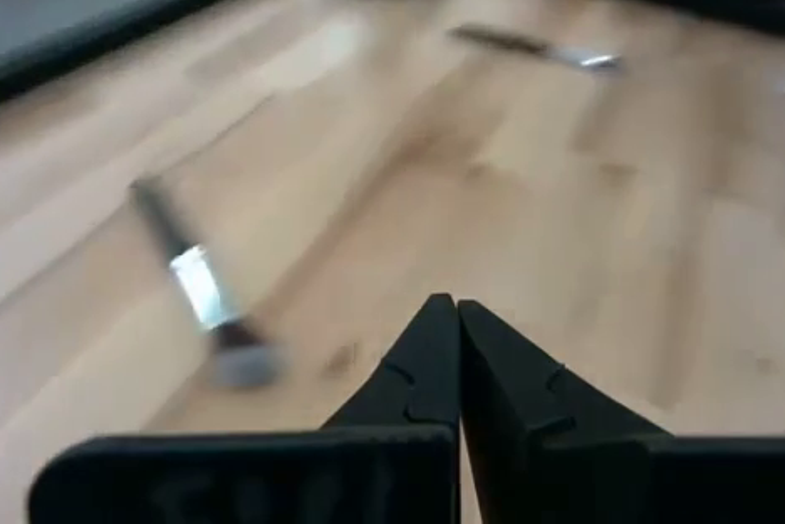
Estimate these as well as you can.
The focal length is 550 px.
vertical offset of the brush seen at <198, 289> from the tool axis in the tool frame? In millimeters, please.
55 down
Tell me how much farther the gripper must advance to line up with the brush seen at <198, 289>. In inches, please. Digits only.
4.9
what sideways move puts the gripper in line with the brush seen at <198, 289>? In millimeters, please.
107 left
